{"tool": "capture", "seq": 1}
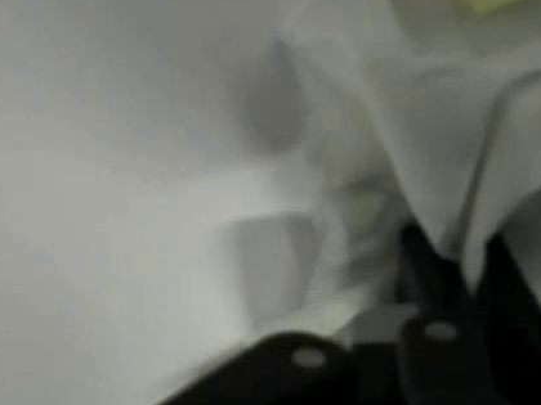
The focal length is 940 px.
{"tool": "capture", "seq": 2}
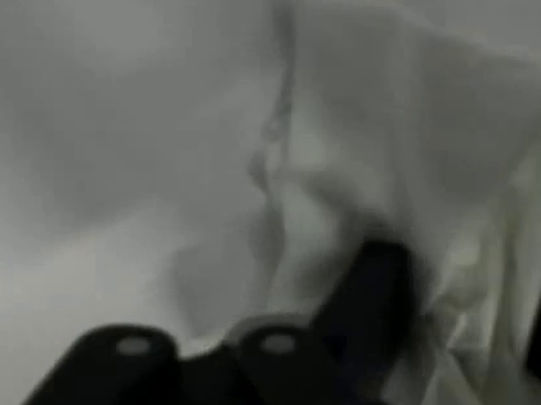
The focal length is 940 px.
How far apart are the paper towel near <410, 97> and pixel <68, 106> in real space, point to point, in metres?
That's roughly 0.056 m.
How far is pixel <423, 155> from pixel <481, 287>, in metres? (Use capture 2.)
Looks like 0.024 m.
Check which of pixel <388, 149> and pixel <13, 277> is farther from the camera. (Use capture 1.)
Pixel <13, 277> is further.
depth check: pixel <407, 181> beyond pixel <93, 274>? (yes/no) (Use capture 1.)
No.
